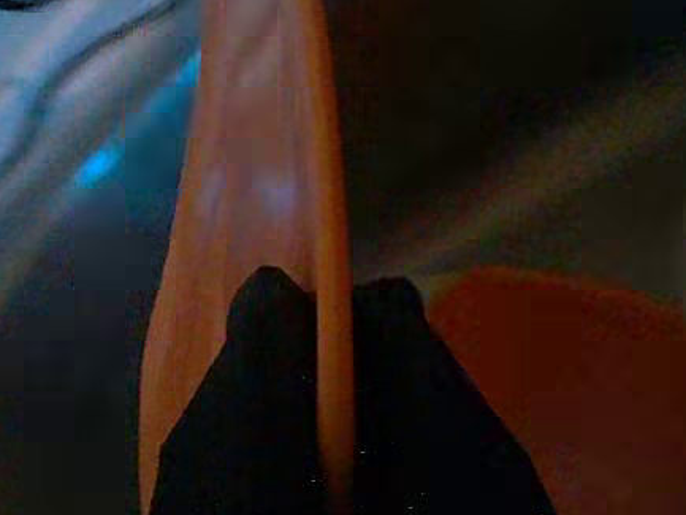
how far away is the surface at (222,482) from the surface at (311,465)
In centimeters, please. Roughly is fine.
About 1 cm
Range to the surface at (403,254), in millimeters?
About 357 mm
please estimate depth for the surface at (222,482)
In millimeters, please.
About 60 mm
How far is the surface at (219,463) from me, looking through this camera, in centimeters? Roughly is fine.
About 6 cm
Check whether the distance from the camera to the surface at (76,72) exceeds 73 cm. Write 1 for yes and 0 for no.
0
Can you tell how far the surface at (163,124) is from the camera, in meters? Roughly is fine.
About 0.30 m
